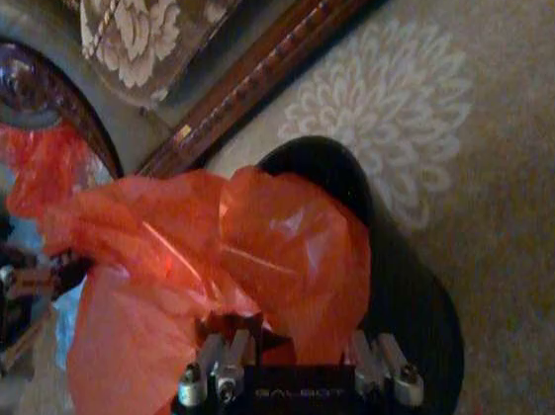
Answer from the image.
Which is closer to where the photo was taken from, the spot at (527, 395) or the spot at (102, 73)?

the spot at (527, 395)

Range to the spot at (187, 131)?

around 33.2 inches

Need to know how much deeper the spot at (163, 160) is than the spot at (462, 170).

around 16.1 inches

